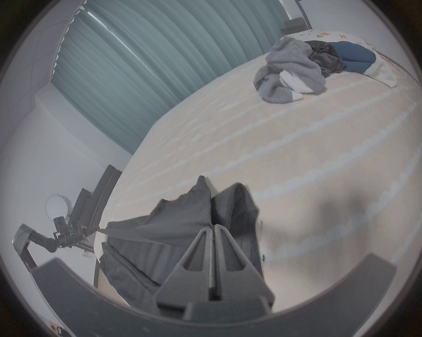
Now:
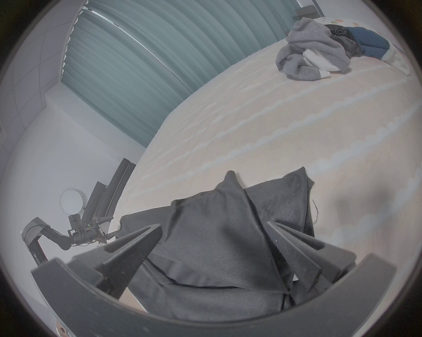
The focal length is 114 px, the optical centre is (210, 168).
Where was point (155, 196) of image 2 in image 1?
[139, 208]
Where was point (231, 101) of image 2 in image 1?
[210, 120]
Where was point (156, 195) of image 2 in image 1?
[140, 207]
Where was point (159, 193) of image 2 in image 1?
[142, 206]
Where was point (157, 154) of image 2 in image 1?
[141, 165]
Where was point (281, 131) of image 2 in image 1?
[246, 156]
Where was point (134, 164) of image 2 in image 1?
[119, 172]
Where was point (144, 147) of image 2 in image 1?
[130, 155]
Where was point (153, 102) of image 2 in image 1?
[140, 109]
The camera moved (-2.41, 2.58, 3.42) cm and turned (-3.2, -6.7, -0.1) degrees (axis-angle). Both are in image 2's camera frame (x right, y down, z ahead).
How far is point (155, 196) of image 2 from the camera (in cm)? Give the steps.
Match in image 1: (139, 208)
Lens distortion: too large to triangulate
Estimated depth ≈ 30.8 cm
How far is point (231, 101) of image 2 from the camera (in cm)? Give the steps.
Match in image 1: (210, 120)
Lens distortion: too large to triangulate
Estimated depth ≈ 31.9 cm
